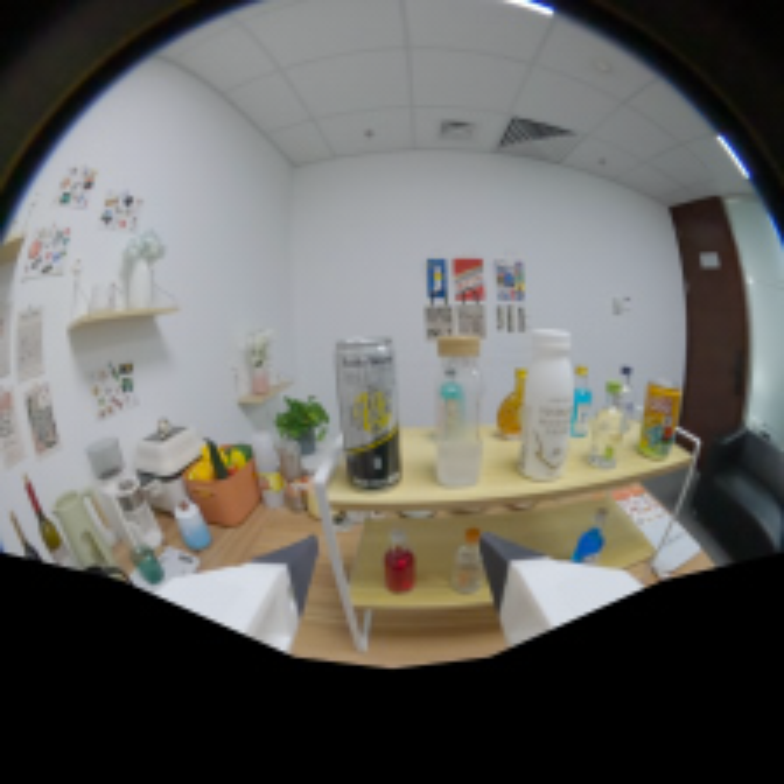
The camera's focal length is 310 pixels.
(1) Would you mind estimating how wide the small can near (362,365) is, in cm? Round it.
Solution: 5 centimeters.
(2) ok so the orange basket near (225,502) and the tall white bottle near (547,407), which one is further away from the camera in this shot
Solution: The orange basket.
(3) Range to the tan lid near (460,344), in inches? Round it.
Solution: 10 inches.
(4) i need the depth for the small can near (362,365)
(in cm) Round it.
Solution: 25 centimeters.
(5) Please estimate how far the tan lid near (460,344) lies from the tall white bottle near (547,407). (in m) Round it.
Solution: 0.10 meters.
